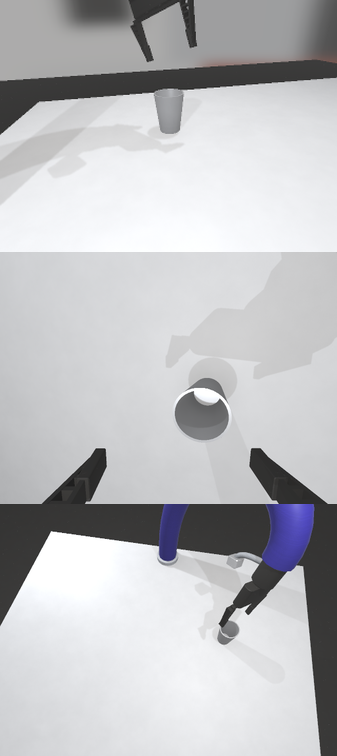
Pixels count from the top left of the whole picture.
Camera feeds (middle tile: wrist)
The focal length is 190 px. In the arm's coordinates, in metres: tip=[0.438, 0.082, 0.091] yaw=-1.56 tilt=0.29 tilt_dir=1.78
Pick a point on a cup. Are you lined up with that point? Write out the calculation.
Cup: pixel (203, 411)
Going straight down, the gripper lands at: (202, 392)
Error right in the image ≈ 0.005 m
Error up in the image ≈ -0.023 m
Image right, in the arm's axes = (cos(yaw), sin(yaw)) = (cos(-1.56), sin(-1.56)) = (0.011, -1.000)
Image up, in the arm's axes = (-sin(yaw), cos(yaw)) = (1.000, 0.011)
Move = error right × image right + error up × image up = 0.005 × (0.011, -1.000) + (-0.023) × (1.000, 0.011) = (-0.023, -0.005) m
New position = tip + move = (0.438, 0.082) + (-0.023, -0.005) = (0.415, 0.077) m
Distance to move = √((-0.023)² + (-0.005)²) = 0.024 m
Lined up (within 0.02 m)? 0.024 ≥ 0.02, so no
